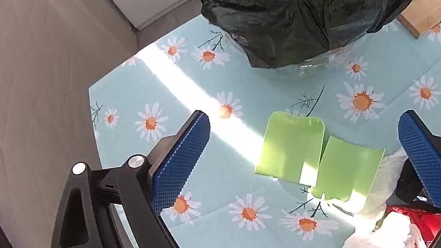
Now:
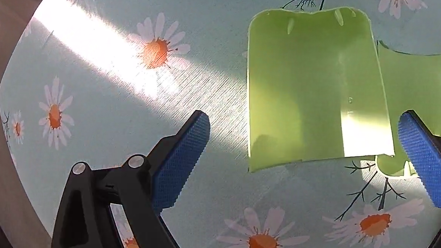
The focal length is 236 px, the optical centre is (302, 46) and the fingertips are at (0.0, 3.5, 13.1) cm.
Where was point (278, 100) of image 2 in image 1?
[276, 149]
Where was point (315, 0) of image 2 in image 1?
[310, 105]
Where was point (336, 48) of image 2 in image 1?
[307, 135]
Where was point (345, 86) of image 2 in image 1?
[307, 152]
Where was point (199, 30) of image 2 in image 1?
[249, 107]
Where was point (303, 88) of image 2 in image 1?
[289, 147]
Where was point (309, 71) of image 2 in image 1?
[293, 141]
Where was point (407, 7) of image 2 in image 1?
[364, 116]
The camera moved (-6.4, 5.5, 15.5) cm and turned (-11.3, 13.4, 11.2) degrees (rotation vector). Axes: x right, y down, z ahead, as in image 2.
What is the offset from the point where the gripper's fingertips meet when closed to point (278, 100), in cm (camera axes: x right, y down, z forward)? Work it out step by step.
In image 1: (276, 149)
Lens distortion: small
Corrected for the turn = (276, 149) rotated by (11.3, -13.4, -11.2) degrees = (238, 109)
Disparity in x = 238 − 278 = -40 px
Pixels from centre = 238 − 302 = -64 px
Depth = (focal length × move right − pixels from centre × move ahead) / disparity = (236 × (-6.4) − (-64) × 15.5) / (-40) = (-1510.4 − (-992)) / (-40) = -518.4 / (-40) = 13.0 cm
Right of the camera = (x − centre x) × depth / focal length = (278 − 302) × 13.0 / 236 = -1.3 cm
Down from the camera = (y − centre y) × depth / focal length = (100 − 46) × 13.0 / 236 = 3.0 cm
From the fingertips = (right, down, depth) − fingertips = (-1.3, 3.0, 13.0) − (0.0, 3.5, 13.1) = (-1.3, -0.5, -0.1) cm
Between the fingers? yes
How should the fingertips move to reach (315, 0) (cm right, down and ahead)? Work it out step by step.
In image 1: (310, 105)
Lens distortion: small
Corrected for the turn = (310, 105) rotated by (11.3, -13.4, -11.2) degrees = (262, 61)
Disparity in y = 61 − 0 = 61 px
Pixels from centre = 61 − 46 = 15 px
Depth = (focal length × move down − pixels from centre × move ahead) / disparity = (236 × 5.5 − 15 × 15.5) / 61 = (1298 − 232.5) / 61 = 1065.5 / 61 = 17.5 cm
Right of the camera = (x − centre x) × depth / focal length = (315 − 302) × 17.5 / 236 = 1.0 cm
Down from the camera = (y − centre y) × depth / focal length = (0 − 46) × 17.5 / 236 = -3.4 cm
From the fingertips = (right, down, depth) − fingertips = (1.0, -3.4, 17.5) − (0.0, 3.5, 13.1) = (1.0, -6.9, 4.4) cm
Between the fingers? no
